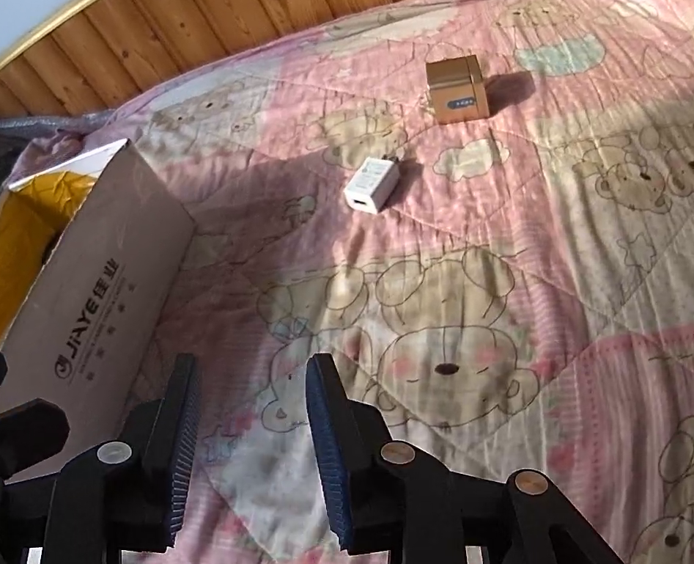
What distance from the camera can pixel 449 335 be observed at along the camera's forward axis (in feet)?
0.938

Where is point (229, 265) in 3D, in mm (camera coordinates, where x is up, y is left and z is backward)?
(15, 103, -390)

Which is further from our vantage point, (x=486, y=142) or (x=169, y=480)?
(x=486, y=142)

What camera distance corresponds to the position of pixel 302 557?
0.228 metres

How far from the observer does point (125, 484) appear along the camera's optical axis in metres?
0.069

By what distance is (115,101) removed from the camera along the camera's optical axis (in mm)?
705

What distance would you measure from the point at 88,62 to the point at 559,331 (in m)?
0.804

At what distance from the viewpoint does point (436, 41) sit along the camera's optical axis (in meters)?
0.498

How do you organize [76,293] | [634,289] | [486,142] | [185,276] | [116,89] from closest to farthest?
[634,289], [76,293], [486,142], [185,276], [116,89]

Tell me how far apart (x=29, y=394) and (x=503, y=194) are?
37.5cm

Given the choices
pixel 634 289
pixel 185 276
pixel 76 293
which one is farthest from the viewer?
pixel 185 276

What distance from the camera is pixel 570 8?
0.455 m

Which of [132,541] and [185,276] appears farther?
[185,276]

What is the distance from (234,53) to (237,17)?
6.8cm

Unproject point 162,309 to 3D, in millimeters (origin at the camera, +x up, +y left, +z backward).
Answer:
(-27, 166, -385)

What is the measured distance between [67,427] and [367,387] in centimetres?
19.8

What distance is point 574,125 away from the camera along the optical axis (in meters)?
0.350

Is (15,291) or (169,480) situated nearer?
(169,480)

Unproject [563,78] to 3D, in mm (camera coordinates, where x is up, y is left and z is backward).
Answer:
(195, -230, -388)

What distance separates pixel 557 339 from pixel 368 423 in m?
0.203

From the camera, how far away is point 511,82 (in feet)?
1.338

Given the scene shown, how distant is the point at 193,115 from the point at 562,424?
600 mm

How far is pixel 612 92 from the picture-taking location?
0.354m
